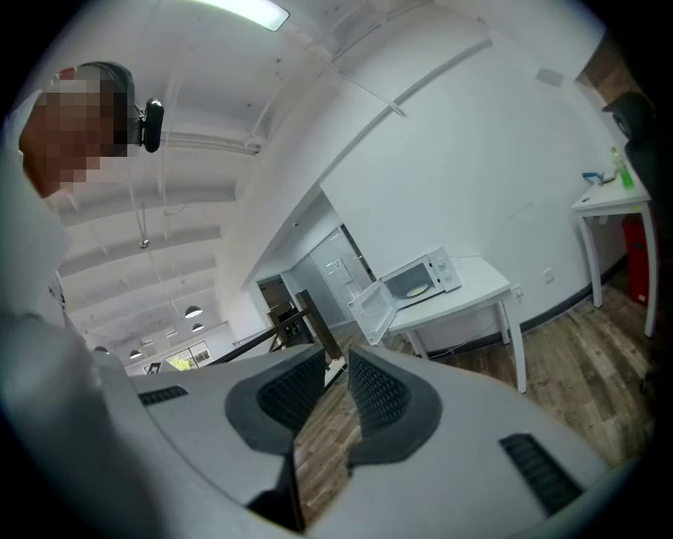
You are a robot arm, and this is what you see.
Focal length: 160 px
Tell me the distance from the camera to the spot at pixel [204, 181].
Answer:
Estimated at 2.072 m.
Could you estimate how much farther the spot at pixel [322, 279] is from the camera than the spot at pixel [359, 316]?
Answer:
About 3.856 m.
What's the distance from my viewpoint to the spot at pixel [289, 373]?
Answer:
It's roughly 0.075 m from the lens.
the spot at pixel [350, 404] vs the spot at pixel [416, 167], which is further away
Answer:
The spot at pixel [350, 404] lies farther out.
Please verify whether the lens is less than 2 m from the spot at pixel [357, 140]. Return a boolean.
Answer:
True
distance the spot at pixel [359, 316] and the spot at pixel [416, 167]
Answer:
Roughly 1.156 m in a straight line.
